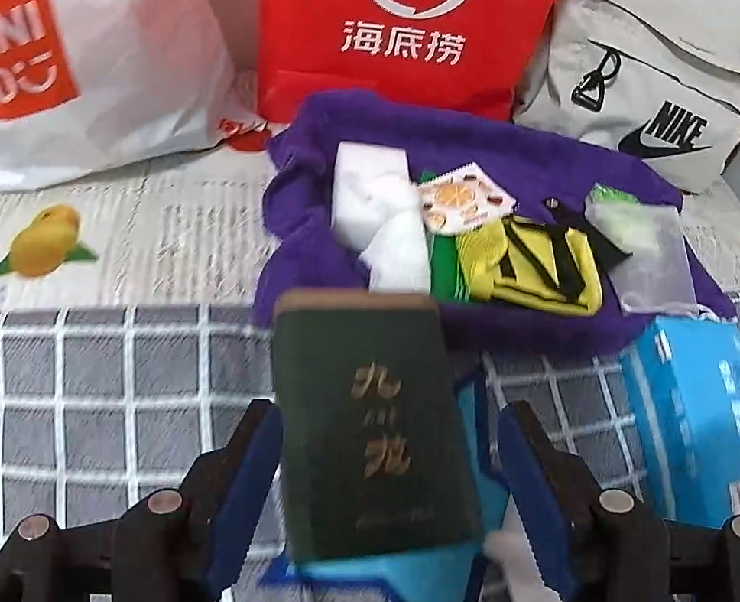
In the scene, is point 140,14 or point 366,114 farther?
point 366,114

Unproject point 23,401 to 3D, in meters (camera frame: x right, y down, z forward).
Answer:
(-0.194, 0.057, 0.206)

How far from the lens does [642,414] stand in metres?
0.273

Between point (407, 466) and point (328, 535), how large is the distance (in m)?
0.042

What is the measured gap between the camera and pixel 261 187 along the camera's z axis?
33.8 centimetres

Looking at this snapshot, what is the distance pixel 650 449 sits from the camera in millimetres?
260

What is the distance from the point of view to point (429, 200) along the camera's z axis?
1.076ft

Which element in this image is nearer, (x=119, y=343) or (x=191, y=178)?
(x=119, y=343)

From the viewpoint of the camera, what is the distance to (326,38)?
323 mm

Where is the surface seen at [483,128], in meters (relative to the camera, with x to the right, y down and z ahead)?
(0.099, -0.151, 0.384)

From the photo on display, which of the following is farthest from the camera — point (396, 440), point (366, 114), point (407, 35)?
point (366, 114)

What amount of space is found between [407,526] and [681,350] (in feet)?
0.679

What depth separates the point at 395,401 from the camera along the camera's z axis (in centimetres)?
19.5

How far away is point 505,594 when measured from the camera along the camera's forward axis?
20.6cm

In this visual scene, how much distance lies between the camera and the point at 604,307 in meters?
0.309

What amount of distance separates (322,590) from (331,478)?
3.03 inches

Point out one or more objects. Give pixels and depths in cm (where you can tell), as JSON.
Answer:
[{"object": "white sponge", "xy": [374, 187], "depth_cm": 30.1}, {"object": "yellow pouch", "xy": [519, 263], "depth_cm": 30.5}, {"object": "orange-print sachet", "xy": [463, 207], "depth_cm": 31.9}, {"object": "grey Nike bag", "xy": [650, 103], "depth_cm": 37.3}, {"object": "mesh bag", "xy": [641, 248]}]

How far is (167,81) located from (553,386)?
32.7cm
